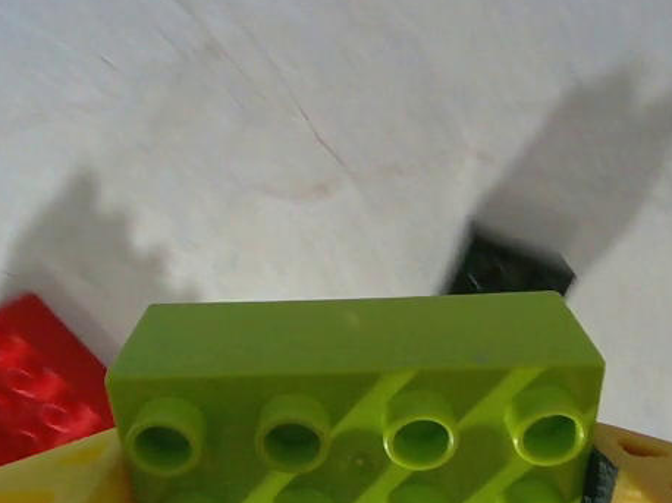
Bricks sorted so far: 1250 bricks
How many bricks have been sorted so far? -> 1250 bricks
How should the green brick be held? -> Grip it firmly by its two short ends, keeping the studs clear.
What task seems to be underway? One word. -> Grasping
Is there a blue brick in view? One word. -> No
More than 14 cm between the camera and the surface at (x=429, y=339)? True or false? -> false
Seen from the camera, which is farther off, the lime green eight-stud plastic brick located at (x=357, y=421) or the surface at (x=370, y=75)? -> the surface at (x=370, y=75)
